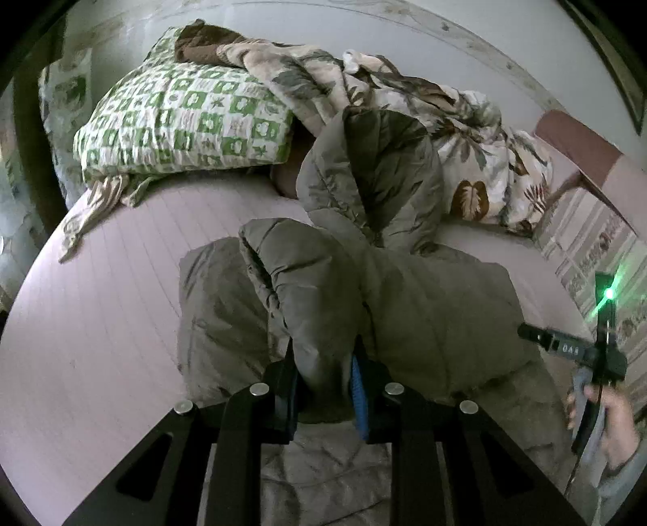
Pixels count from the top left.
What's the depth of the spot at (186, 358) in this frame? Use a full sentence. Looking through the camera, the spot at (186, 358) is about 186 millimetres away.
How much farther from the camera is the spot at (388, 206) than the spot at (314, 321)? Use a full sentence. Relative to the camera, the spot at (388, 206) is deeper than the spot at (314, 321) by 353 millimetres.
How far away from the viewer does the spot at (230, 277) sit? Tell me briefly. The depth at the spot at (230, 277) is 242 millimetres.
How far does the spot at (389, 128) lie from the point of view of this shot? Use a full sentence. Seen from the camera, the spot at (389, 128) lies at a depth of 374 millimetres.
